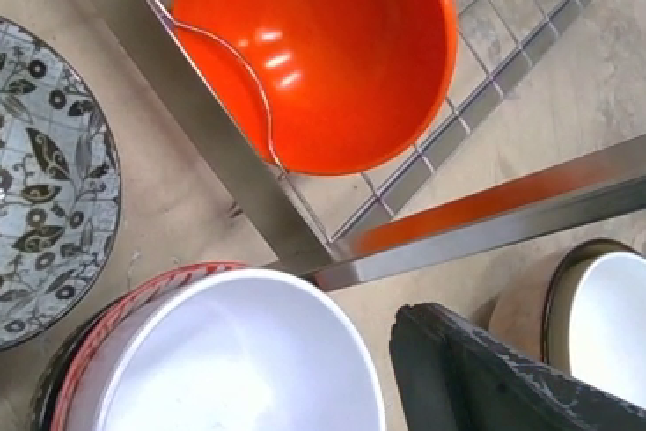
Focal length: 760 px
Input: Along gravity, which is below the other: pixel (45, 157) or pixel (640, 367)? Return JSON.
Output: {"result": "pixel (45, 157)"}
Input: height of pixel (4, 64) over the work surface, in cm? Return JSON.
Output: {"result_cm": 4.3}
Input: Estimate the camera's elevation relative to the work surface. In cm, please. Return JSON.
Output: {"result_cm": 29.3}
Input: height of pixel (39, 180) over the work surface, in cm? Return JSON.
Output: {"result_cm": 2.2}
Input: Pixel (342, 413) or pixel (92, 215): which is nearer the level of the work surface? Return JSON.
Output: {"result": "pixel (92, 215)"}
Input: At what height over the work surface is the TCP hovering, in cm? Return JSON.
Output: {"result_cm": 16.1}
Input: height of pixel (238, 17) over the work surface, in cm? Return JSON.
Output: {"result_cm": 6.3}
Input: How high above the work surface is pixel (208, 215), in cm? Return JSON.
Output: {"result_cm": 0.0}
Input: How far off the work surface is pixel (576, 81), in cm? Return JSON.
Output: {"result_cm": 0.0}
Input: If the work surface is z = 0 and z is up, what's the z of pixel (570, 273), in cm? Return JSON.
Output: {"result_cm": 6.8}
